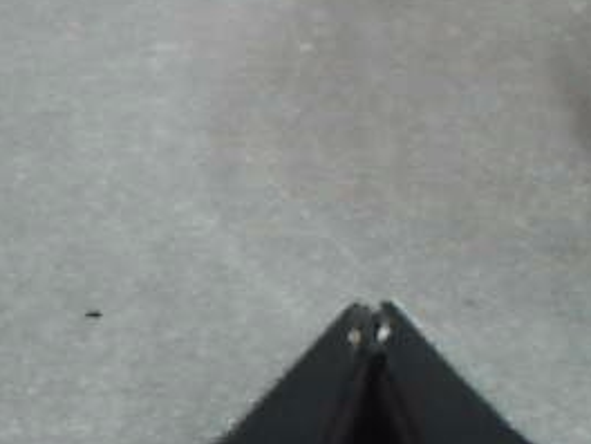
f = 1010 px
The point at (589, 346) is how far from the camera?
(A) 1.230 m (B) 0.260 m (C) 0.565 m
B
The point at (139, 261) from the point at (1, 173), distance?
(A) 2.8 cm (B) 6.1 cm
B
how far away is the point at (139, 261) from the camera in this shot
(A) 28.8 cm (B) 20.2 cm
A
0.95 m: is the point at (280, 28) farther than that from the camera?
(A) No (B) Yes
A
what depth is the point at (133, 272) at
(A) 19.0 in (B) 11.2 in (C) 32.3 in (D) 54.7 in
B
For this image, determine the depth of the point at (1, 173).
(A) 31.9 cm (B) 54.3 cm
A
